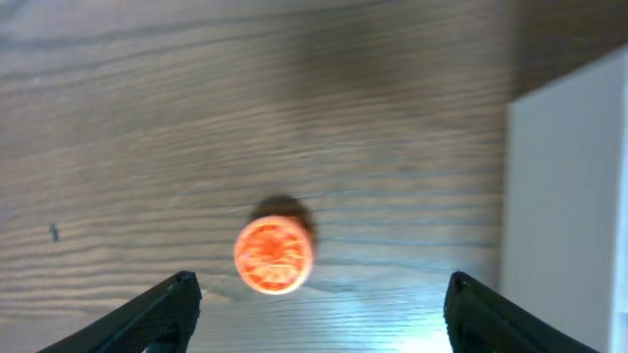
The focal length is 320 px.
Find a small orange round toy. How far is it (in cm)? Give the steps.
Location: (273, 255)
Edge pixels: (235, 255), (312, 255)
Size in pixels = 312 - 235 = 77 px
Real size ≈ 5.3 cm
Depth = focal length · real size / size in pixels = 320 · 5.3 / 77 = 22.0 cm
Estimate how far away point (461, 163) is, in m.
0.206
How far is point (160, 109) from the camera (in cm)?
24.7
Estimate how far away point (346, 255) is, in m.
0.223
